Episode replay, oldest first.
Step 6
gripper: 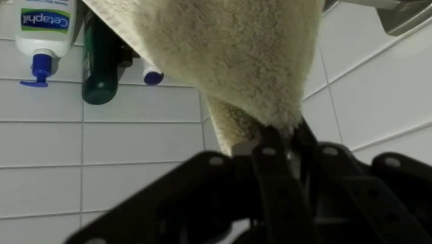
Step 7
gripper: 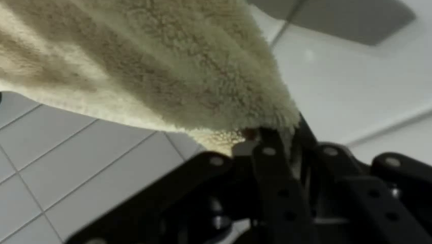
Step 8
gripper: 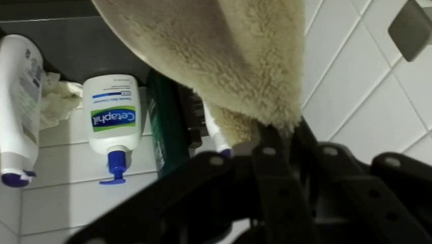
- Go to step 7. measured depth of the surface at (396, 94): 0.180 m
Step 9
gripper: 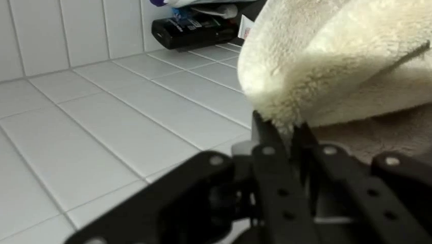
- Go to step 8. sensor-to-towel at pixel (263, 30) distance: 0.132 m
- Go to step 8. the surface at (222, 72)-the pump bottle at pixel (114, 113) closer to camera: the surface at (222, 72)
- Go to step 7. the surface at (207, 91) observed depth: 0.151 m
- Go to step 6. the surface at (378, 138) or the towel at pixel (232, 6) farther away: the surface at (378, 138)
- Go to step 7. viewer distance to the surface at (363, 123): 0.218 m
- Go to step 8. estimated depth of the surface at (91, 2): 0.575 m
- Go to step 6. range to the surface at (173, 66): 0.157 m
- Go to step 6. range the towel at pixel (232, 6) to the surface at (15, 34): 0.590 m
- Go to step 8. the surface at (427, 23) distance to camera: 0.234 m
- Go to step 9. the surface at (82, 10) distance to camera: 0.615 m
